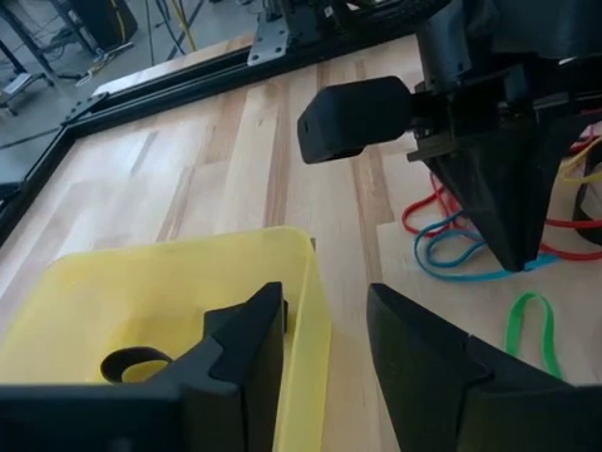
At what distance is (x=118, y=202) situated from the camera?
1.358 ft

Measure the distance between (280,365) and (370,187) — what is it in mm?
234

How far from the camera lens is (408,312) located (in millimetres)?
87

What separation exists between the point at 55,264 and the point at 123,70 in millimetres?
3573

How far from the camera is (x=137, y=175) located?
1.446 ft

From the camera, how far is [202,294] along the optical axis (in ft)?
0.860

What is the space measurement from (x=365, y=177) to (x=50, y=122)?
11.293 feet

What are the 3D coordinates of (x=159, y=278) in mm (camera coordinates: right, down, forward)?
(-91, 34, 259)

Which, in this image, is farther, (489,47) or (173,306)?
(173,306)

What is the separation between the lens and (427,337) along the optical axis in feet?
0.245

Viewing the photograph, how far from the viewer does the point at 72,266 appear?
10.22 inches

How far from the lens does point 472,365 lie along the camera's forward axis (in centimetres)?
6.4

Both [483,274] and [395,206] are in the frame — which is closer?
[483,274]

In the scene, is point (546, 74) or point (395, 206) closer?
point (546, 74)

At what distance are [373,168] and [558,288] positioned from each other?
15.6 cm

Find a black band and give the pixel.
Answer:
(137, 365)

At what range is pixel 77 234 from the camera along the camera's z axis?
39.8 cm

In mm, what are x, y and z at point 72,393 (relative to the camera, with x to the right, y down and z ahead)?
(-20, 14, 34)
